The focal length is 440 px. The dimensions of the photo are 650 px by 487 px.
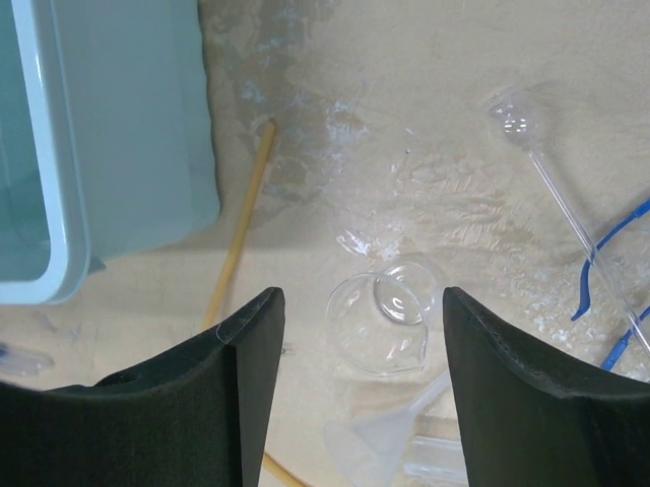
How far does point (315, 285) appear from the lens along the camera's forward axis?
0.324m

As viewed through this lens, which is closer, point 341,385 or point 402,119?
point 402,119

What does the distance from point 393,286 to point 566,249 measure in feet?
0.366

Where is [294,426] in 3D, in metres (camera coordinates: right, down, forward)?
(-0.024, 0.145, 0.350)

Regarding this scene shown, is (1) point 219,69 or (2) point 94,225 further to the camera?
(1) point 219,69

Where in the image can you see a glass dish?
(381, 331)

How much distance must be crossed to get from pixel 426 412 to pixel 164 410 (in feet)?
0.899

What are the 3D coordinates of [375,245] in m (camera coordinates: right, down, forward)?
(0.035, 0.001, 0.301)

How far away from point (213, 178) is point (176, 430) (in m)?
0.288

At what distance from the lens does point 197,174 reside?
1.042 ft

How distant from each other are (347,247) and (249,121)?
117 mm

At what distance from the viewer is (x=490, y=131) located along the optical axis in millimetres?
259

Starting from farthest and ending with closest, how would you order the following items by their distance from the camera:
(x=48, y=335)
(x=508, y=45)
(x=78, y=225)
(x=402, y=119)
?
(x=48, y=335), (x=402, y=119), (x=508, y=45), (x=78, y=225)

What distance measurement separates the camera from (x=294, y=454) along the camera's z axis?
354mm

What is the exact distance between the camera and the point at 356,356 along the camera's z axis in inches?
12.53

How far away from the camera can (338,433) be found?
33.4cm

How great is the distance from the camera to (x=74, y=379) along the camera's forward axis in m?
0.452

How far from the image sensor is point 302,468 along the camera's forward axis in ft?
1.159
